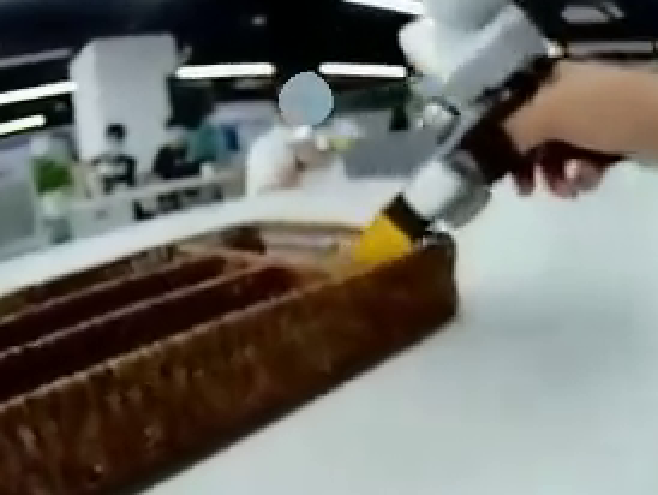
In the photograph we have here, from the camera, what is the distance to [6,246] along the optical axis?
199.6 cm

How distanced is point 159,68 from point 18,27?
1312 mm

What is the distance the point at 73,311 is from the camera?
319 millimetres

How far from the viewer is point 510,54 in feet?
0.837

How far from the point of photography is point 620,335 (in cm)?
26.7

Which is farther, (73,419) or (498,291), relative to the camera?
(498,291)

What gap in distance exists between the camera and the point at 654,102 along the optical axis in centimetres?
21.9

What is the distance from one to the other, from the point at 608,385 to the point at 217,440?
18.8 centimetres

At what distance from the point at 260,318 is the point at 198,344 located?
0.033m

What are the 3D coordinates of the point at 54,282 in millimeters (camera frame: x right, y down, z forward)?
(-228, 23, 380)

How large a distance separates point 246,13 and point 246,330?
175.83 inches

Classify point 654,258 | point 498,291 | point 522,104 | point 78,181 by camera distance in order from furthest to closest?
1. point 78,181
2. point 654,258
3. point 498,291
4. point 522,104

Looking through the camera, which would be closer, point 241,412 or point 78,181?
point 241,412

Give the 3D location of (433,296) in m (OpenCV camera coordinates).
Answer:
(0.065, 0.030, 0.310)

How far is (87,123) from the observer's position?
357.7cm

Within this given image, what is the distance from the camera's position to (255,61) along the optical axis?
4143 mm

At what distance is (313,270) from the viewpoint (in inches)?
12.20

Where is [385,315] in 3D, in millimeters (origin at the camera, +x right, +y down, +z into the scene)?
(32, 38, 282)

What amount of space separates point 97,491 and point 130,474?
0.016m

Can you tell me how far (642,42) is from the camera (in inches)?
144.82

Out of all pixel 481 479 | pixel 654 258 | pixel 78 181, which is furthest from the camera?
pixel 78 181

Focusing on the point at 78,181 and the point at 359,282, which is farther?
the point at 78,181

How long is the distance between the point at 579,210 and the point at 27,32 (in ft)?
14.088
